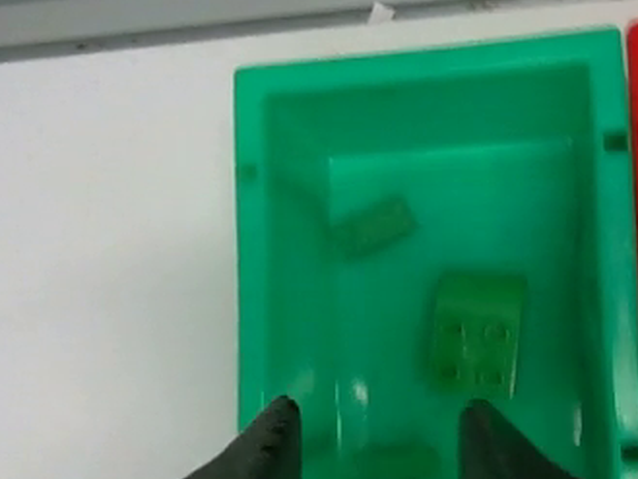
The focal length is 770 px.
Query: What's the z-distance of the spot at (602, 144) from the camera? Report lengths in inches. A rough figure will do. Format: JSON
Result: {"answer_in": 9}
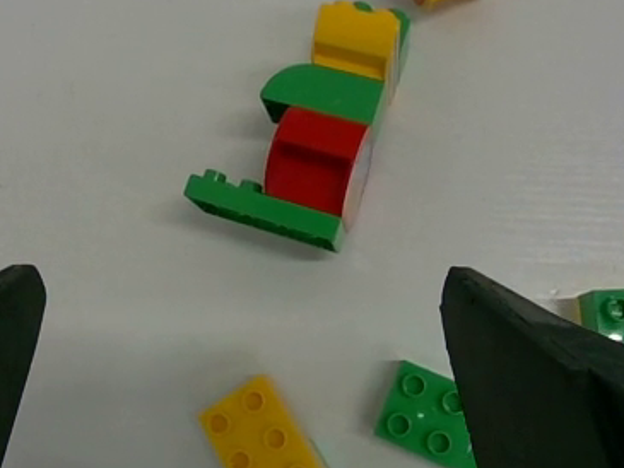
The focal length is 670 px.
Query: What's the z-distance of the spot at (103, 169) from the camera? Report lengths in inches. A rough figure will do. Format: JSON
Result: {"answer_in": 13}
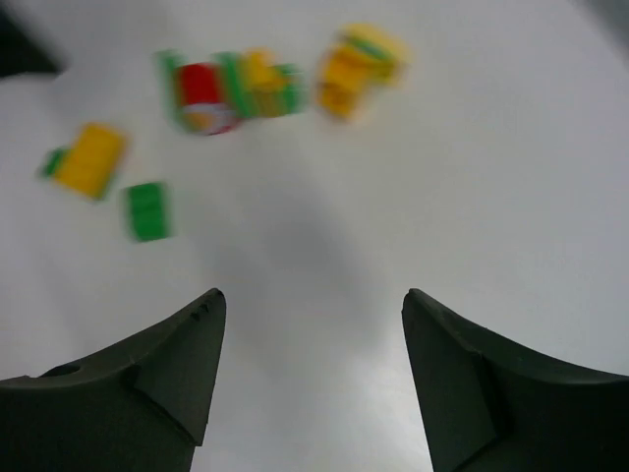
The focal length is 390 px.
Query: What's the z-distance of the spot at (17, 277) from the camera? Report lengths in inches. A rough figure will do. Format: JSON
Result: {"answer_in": 14}
